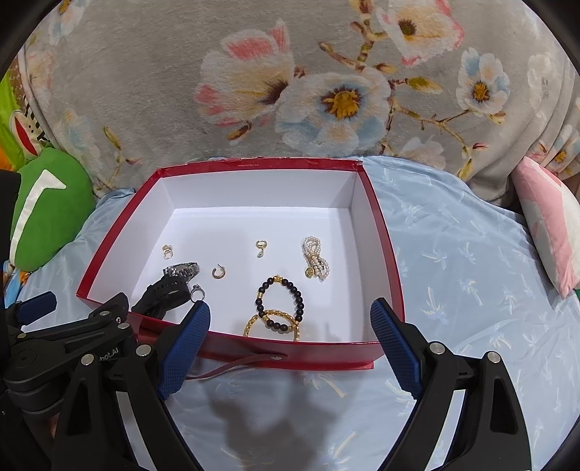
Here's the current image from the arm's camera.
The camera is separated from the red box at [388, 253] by 0.195 m.
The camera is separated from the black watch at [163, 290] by 0.227 m.
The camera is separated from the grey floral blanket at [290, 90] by 0.315 m.
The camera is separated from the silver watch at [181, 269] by 0.272 m.
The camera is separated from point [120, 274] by 0.237 m.
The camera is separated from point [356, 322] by 0.235 m.
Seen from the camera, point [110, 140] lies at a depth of 0.330 m.
